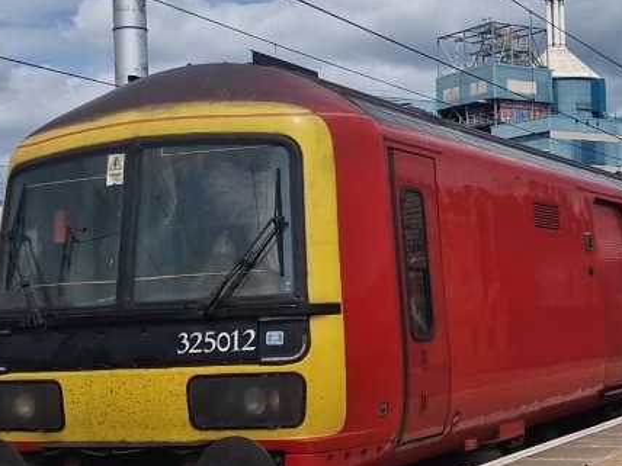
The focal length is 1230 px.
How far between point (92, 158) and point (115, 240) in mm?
608

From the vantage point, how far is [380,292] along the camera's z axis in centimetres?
717

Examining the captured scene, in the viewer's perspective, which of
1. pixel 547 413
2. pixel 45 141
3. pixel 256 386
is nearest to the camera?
pixel 256 386

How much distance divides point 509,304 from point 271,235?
2756mm

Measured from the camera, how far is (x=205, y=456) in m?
6.69

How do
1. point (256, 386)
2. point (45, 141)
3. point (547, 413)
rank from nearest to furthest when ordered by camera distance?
point (256, 386) → point (45, 141) → point (547, 413)

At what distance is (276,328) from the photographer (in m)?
6.84

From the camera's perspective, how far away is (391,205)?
24.5ft

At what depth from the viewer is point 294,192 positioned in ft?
23.1

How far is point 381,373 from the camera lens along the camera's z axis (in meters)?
7.09

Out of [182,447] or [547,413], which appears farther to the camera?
[547,413]

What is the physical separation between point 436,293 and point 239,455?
1963mm

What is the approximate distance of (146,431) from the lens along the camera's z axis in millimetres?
7121

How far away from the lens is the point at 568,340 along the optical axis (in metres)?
10.5

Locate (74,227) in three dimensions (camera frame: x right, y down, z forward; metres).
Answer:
(-1.46, -0.04, 7.63)

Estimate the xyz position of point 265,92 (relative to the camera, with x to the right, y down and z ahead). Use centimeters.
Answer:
(-28, -85, 745)

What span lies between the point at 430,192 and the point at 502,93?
238 ft

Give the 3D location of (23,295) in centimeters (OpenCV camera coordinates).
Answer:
(-180, 39, 777)

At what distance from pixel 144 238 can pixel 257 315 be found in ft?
3.01

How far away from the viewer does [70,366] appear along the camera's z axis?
740 centimetres

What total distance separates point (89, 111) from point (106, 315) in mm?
1552

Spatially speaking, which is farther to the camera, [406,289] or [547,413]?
[547,413]
